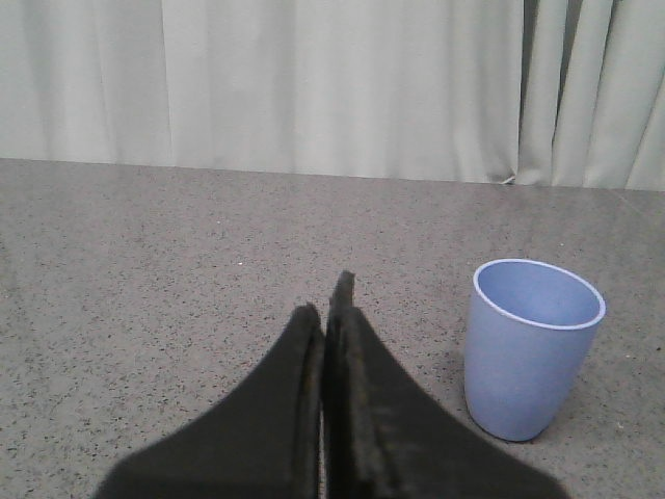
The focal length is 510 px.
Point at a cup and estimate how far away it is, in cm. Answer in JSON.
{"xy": [532, 374], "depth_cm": 31.0}
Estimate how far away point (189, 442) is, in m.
0.06
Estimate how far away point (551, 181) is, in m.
0.80
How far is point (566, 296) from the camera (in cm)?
34.7
